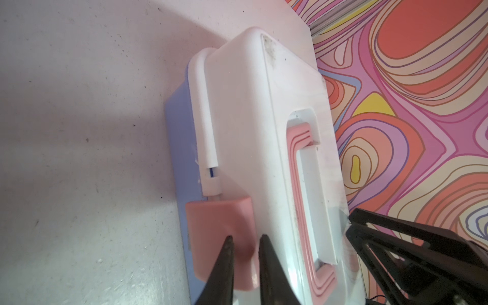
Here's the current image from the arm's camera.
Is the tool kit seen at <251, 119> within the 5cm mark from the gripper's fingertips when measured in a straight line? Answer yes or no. No
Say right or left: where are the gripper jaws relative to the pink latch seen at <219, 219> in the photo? Right
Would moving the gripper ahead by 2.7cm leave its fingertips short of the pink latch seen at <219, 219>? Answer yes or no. No
